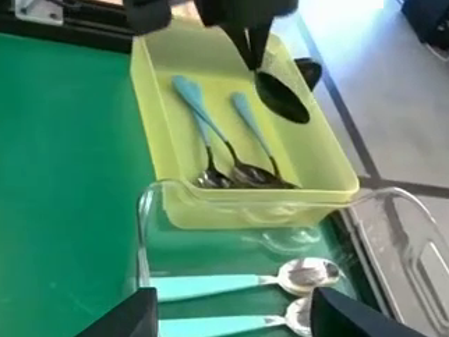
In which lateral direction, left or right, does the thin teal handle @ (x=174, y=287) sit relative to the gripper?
Left, as far as I can tell.
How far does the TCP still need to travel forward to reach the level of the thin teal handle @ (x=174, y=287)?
Still 23.7 centimeters.
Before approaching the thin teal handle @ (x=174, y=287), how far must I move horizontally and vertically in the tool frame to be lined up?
Go 3.3 centimeters left and 11.7 centimeters down.
